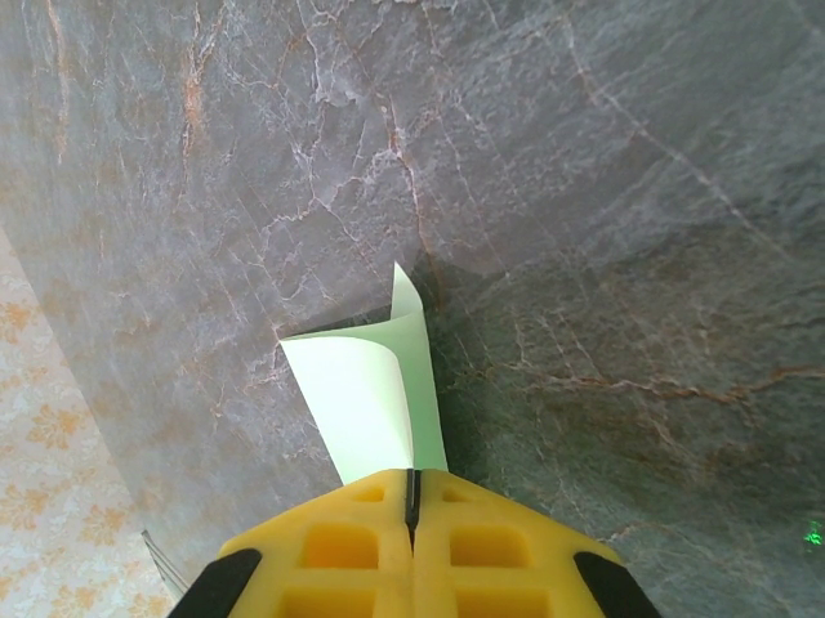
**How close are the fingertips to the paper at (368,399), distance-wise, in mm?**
Measured from the fingertips, the paper at (368,399) is 42mm away.

